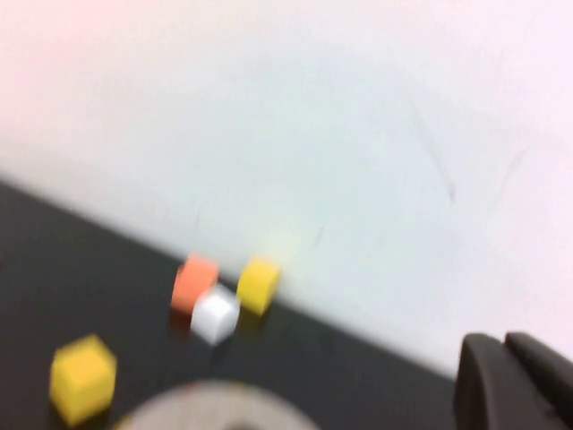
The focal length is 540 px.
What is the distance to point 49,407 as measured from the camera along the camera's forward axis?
1.414ft

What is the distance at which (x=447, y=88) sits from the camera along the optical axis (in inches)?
18.73

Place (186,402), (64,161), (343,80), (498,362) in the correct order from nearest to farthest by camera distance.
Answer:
(498,362)
(186,402)
(343,80)
(64,161)

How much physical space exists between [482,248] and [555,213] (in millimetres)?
72

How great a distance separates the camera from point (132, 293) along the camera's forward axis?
0.56 m

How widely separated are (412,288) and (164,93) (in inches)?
13.18

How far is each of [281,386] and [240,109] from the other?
0.28m

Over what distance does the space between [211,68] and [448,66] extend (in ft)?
0.75

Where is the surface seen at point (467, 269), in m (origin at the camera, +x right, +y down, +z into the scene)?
(0.183, 0.042, 0.546)

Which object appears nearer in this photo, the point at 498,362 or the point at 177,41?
the point at 498,362

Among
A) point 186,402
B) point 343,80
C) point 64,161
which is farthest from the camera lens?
point 64,161

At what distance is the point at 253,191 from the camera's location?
0.59 meters

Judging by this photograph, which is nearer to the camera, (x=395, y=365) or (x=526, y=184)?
(x=526, y=184)

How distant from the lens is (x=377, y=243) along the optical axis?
0.57 metres

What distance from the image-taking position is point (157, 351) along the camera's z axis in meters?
0.51

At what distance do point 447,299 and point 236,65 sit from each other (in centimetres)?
32.1

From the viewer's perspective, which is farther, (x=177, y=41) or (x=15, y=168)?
(x=15, y=168)

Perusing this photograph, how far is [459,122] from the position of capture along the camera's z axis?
485 millimetres

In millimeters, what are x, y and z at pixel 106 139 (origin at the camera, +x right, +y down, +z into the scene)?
(-205, -101, 630)

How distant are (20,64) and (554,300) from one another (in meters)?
0.63

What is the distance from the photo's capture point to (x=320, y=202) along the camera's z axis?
570 mm

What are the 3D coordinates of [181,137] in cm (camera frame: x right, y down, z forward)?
(-11.3, -9.8, 59.6)

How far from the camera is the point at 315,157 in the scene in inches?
21.63
